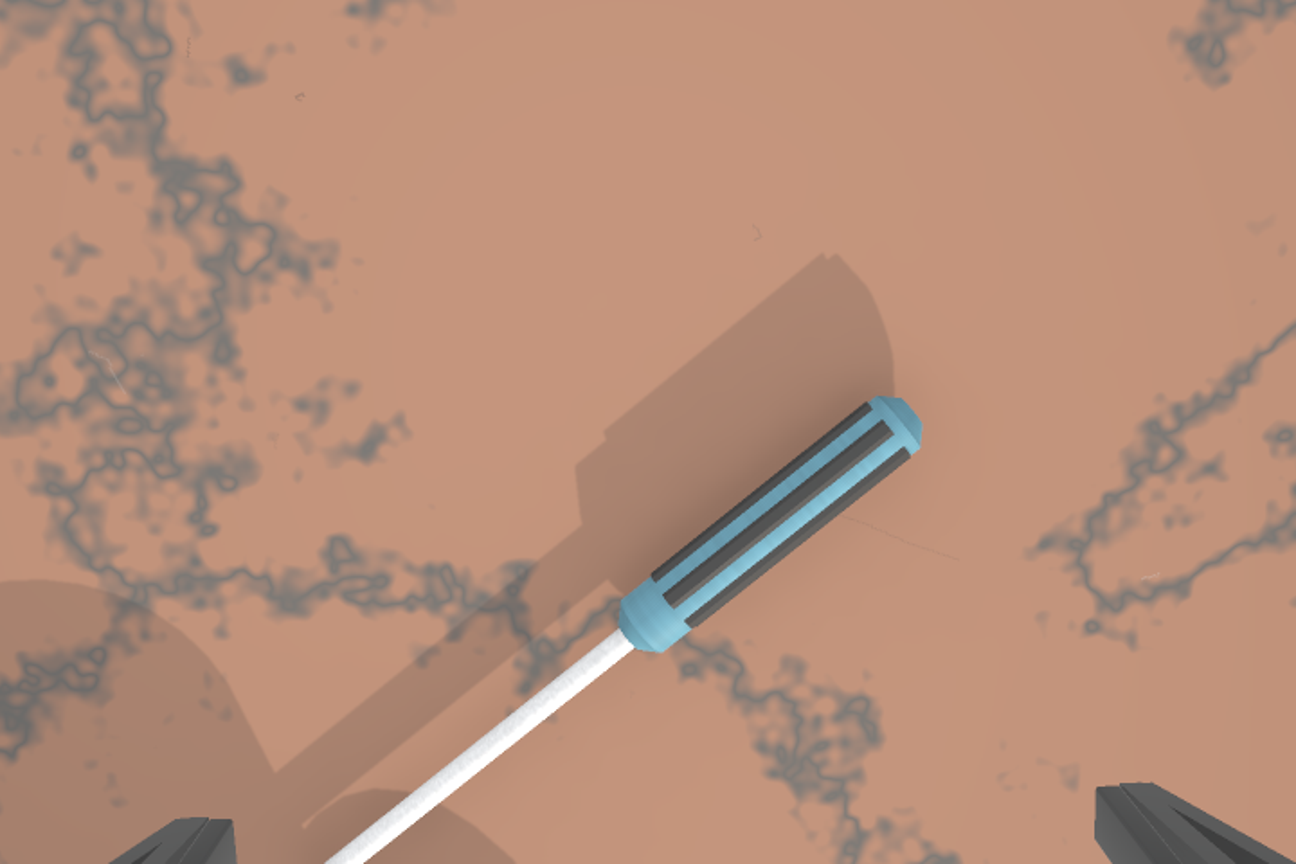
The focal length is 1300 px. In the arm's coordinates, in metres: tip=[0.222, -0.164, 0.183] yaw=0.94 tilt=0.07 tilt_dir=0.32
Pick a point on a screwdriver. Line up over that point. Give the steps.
Screwdriver: at (695, 582)
Going straight down, the gripper lands at: (615, 479)
Offset right in the picture ≈ 0.013 m
Offset up in the picture ≈ -0.016 m
Picture right, in the arm's axes = (cos(yaw), sin(yaw)) = (cos(0.94), sin(0.94)) = (0.590, 0.808)
Picture up, in the arm's axes = (-sin(yaw), cos(yaw)) = (-0.808, 0.590)
Move = offset right × picture right + offset up × picture up = 0.013 × (0.590, 0.808) + (-0.016) × (-0.808, 0.590) = (0.021, 0.001) m
Target = tip + move = (0.222, -0.164) + (0.021, 0.001) = (0.243, -0.163) m
Length of the move = √(0.021² + 0.001²) = 0.021 m
Lined up before moving (within 0.02 m)? 0.021 ≥ 0.02, so no
